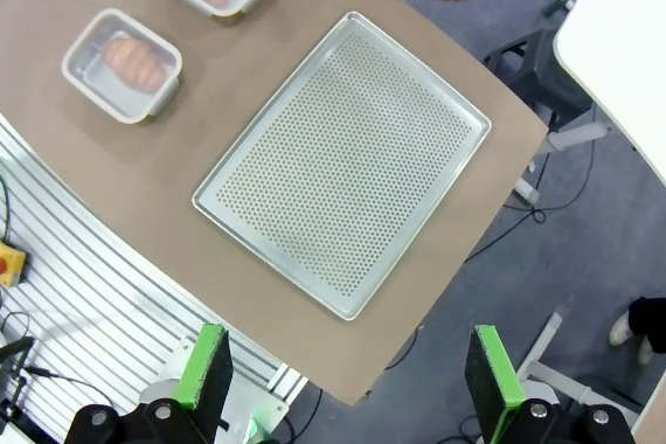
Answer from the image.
Q1. Give me the range from the camera to the empty perforated metal tray. No need to be exact.
A1. roughly 65 centimetres

Q2. The empty perforated metal tray less wide than 83 centimetres? True or false?
A2. true

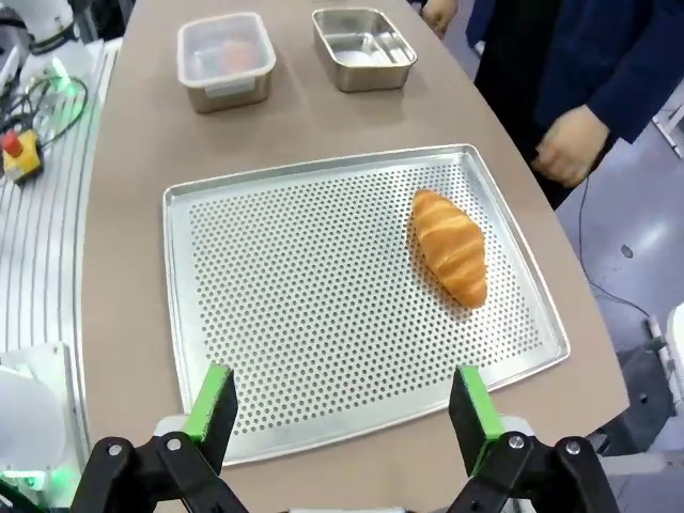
Q3. Give me the range from the camera to the bread. No need to be exact.
A3. roughly 38 centimetres

Q4. The bread less wide than 10 centimetres? True or false?
A4. true

